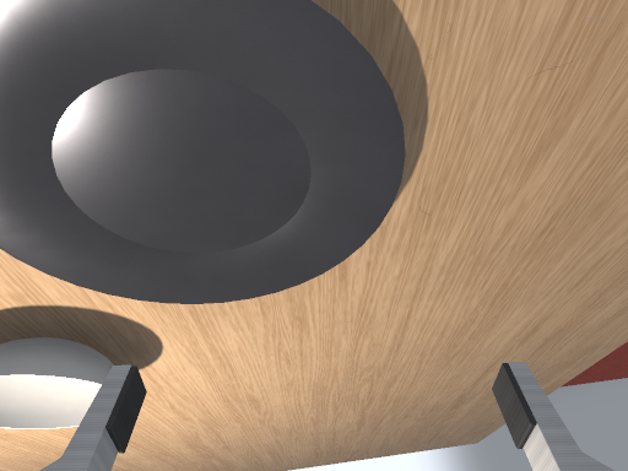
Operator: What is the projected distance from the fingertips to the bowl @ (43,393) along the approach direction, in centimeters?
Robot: 16.1 centimeters.
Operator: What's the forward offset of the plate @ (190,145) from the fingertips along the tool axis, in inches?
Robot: 4.6 inches.
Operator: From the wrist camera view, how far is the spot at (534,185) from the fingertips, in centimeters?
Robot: 21.5 centimeters.
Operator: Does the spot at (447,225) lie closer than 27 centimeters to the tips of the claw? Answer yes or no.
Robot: Yes.
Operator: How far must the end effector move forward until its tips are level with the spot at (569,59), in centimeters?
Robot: 13.1 centimeters.
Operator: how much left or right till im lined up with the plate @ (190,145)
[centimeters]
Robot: 6.0 centimeters to the left.
